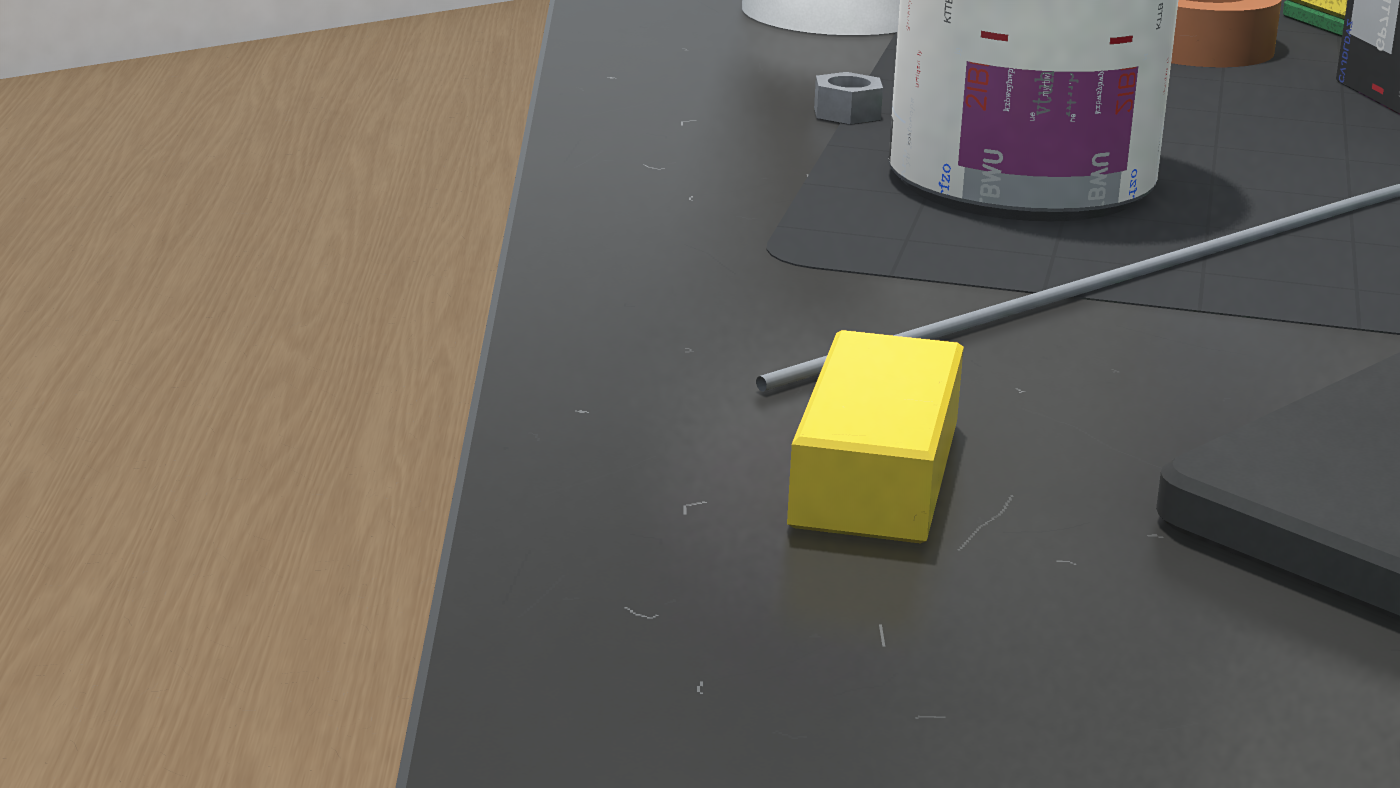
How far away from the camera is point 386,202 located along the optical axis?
323.7 cm

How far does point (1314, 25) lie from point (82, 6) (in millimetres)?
3151

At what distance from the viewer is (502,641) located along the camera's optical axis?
427mm

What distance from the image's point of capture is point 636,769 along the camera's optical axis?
0.39 m

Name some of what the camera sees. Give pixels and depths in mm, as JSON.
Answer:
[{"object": "block", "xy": [876, 437], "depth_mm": 466}]

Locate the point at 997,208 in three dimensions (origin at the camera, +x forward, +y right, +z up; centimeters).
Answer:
(64.6, 7.9, 4.9)

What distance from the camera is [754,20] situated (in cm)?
83.7

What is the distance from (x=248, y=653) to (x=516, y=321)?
62.92 inches

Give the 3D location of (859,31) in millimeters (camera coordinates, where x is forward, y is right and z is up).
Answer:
(822, 54, 122)

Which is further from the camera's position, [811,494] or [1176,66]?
[1176,66]

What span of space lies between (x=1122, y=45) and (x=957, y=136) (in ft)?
0.16

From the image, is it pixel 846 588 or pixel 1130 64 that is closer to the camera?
pixel 846 588

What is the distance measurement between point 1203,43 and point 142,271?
2320mm

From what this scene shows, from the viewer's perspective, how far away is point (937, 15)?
0.64 m

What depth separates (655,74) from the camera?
76.9 centimetres

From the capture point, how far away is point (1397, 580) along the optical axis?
1.452ft

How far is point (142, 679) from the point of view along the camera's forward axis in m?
2.06

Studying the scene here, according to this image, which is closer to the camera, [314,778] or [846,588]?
[846,588]
